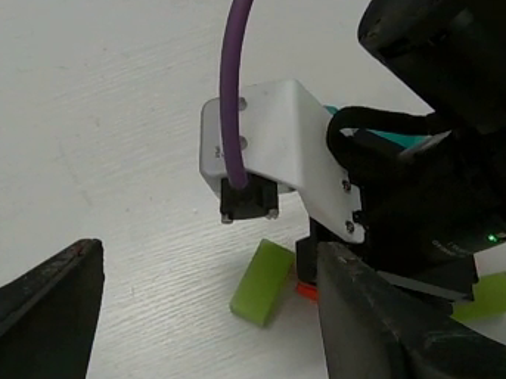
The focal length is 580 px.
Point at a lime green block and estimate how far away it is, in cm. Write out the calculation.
Pixel: (254, 303)
Edge pixels: (246, 318), (281, 247)
Apparent size = √((281 − 246)² + (318 − 247)²) = 79 px
Real size ≈ 5.1 cm
Depth = focal length × real size / apparent size = 580 × 5.1 / 79 = 37.4 cm
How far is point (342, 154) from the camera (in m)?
0.26
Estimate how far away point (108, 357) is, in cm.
38.2
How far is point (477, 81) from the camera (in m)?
0.19
